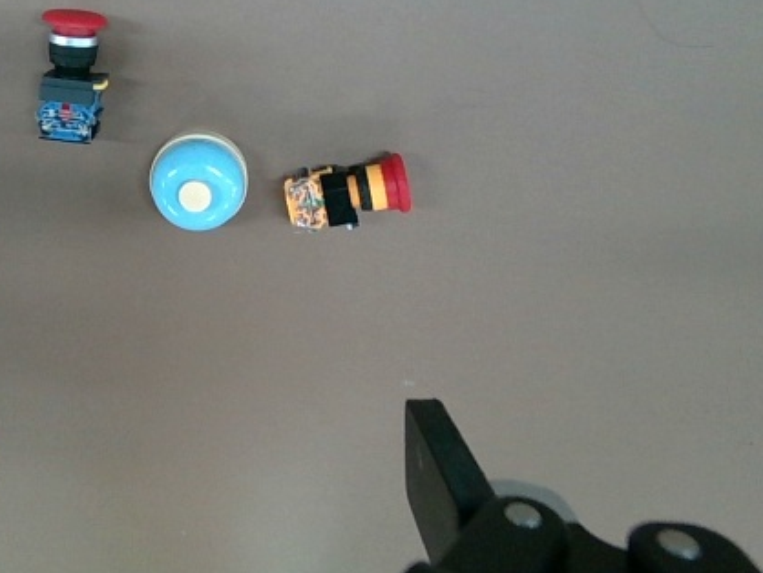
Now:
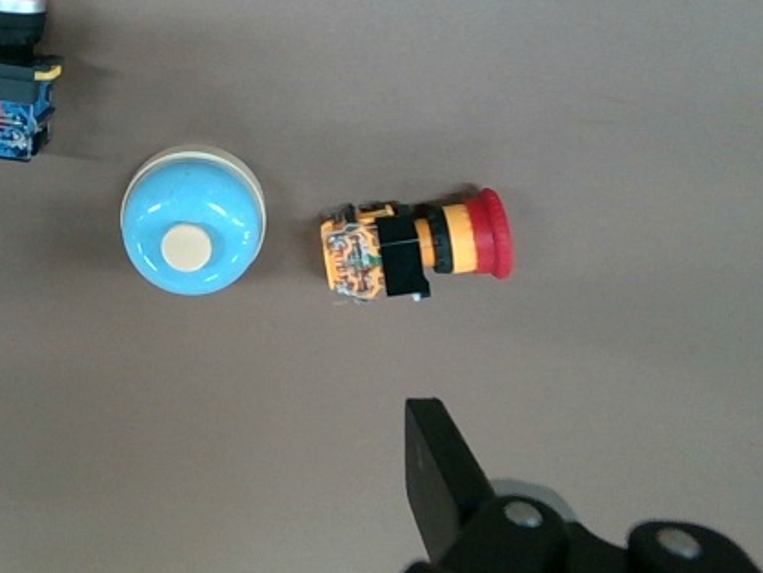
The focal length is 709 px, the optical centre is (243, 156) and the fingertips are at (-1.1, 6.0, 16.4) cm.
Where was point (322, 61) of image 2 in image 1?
[282, 70]
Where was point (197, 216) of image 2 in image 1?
[202, 176]
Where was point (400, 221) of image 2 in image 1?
[336, 176]
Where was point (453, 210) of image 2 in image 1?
[372, 168]
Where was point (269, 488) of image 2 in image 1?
[252, 370]
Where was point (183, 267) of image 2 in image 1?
[193, 211]
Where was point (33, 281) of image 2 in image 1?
[90, 227]
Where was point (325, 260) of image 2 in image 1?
[287, 203]
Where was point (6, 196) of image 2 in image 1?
[73, 167]
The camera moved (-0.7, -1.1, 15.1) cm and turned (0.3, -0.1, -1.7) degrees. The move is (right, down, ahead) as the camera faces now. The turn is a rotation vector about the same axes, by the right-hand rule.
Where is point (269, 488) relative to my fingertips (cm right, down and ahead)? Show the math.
Same point in image 1: (252, 370)
Lens distortion: small
Without the rotation = (252, 370) rotated by (-0.3, 0.1, 1.7) degrees = (247, 374)
Disparity in y = 374 - 488 = -114 px
Pixels from centre = 374 - 156 = 218 px
Depth = (focal length × move down - pixels from centre × move ahead) / disparity = (709 × (-1.1) - 218 × 15.1) / (-114) = (-779.9 - 3291.8) / (-114) = -4071.7 / (-114) = 35.7 cm
Right of the camera ≈ 1.3 cm
Down from the camera ≈ 16.9 cm
Offset = (right, down, depth) - fingertips = (1.3, 16.9, 35.7) - (-1.1, 6.0, 16.4) = (2.4, 10.9, 19.3) cm
If I closed now, would that point be between the fingertips? no
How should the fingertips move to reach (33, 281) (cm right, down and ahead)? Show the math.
Same point in image 1: (90, 227)
Lens distortion: small
Without the rotation = (90, 227) rotated by (-0.3, 0.1, 1.7) degrees = (89, 226)
Disparity in x = 89 - 33 = 56 px
Pixels from centre = 89 - 243 = -154 px
Depth = (focal length × move right - pixels from centre × move ahead) / disparity = (709 × (-0.7) - (-154) × 15.1) / 56 = (-496.3 - (-2325.4)) / 56 = 1829.1 / 56 = 32.7 cm
Right of the camera = (x - centre x) × depth / focal length = (33 - 243) × 32.7 / 709 = -9.7 cm
Down from the camera = (y - centre y) × depth / focal length = (281 - 156) × 32.7 / 709 = 5.8 cm
Offset = (right, down, depth) - fingertips = (-9.7, 5.8, 32.7) - (-1.1, 6.0, 16.4) = (-8.6, -0.2, 16.3) cm
If I closed now, would that point be between the fingertips? no
